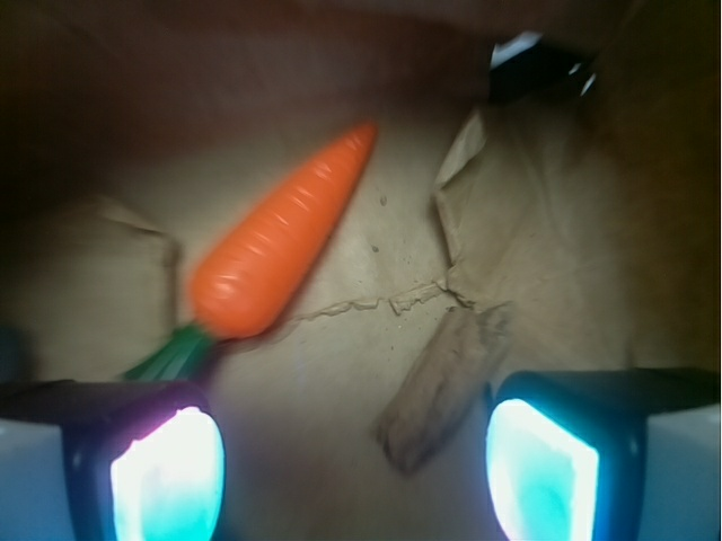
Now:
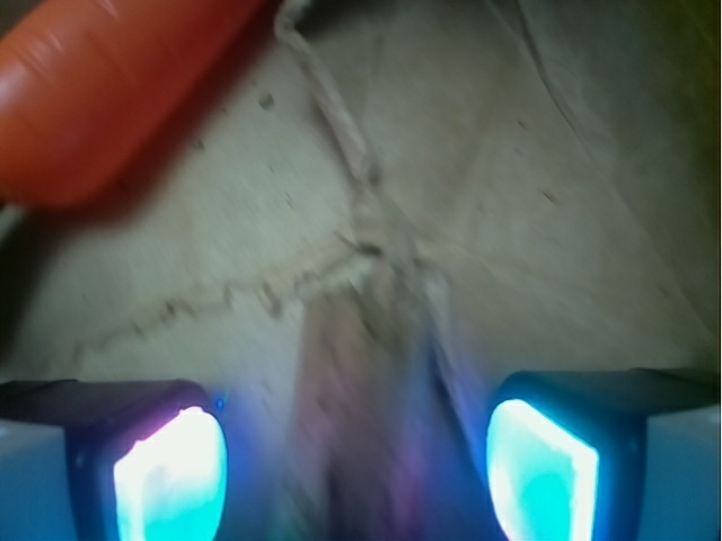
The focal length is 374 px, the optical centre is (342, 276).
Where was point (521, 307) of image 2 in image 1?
[515, 330]
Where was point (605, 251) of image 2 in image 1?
[562, 309]
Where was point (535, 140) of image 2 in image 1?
[537, 246]
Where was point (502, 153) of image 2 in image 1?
[519, 251]
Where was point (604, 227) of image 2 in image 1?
[564, 297]
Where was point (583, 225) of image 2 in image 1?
[553, 294]
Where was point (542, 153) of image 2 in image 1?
[539, 254]
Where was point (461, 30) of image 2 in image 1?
[511, 180]
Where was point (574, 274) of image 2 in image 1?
[544, 318]
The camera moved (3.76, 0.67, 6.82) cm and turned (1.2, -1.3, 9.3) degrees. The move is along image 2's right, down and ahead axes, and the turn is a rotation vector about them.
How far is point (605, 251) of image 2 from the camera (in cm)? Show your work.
Match in image 1: (562, 309)
Lens distortion: too large to triangulate
Depth ~ 7.0 cm
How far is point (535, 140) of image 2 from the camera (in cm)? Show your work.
Match in image 1: (537, 246)
Lens distortion: small
Corrected for the turn = (537, 246) rotated by (-1.2, 1.3, -9.3) degrees = (541, 221)
Shift in y = 221 - 140 = 81 px
Pixels from centre = 221 - 276 = -55 px
Depth = (focal length * move down - pixels from centre * move ahead) / shift = (374 * 0.67 - (-55) * 6.82) / 81 = (250.58 - (-375.1)) / 81 = 625.68 / 81 = 7.7 cm
